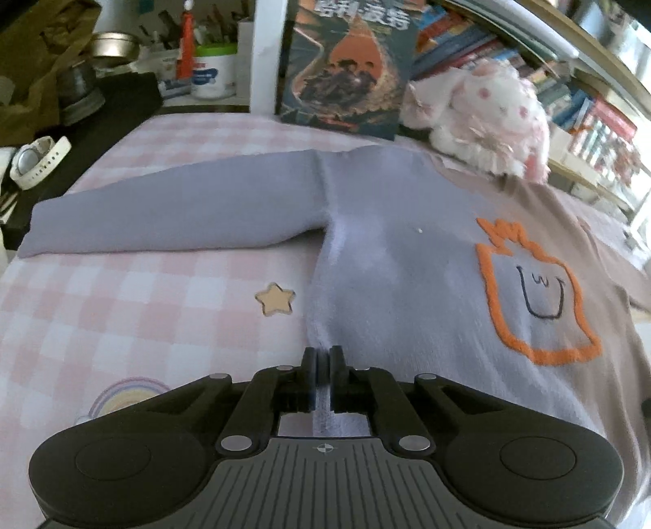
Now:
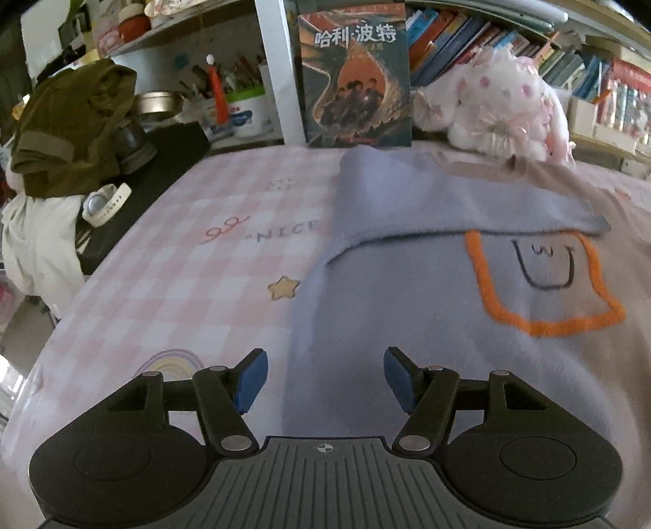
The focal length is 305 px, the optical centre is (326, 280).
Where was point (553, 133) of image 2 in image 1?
[536, 156]
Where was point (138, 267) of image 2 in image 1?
[75, 250]
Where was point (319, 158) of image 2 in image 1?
[293, 136]
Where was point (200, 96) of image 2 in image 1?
[160, 46]
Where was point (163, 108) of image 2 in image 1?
[119, 52]
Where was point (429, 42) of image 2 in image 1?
[430, 38]
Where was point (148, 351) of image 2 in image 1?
[102, 378]
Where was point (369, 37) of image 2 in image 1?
[378, 18]
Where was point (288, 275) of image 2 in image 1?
[278, 282]
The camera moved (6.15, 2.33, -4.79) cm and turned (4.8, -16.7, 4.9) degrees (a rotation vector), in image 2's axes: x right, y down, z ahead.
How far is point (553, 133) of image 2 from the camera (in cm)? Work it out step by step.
Match in image 1: (536, 156)
Lens distortion: too large to triangulate
Depth: about 31.4 cm
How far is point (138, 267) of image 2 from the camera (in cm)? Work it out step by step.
Match in image 1: (75, 250)
Lens distortion: too large to triangulate
Depth: about 29.6 cm
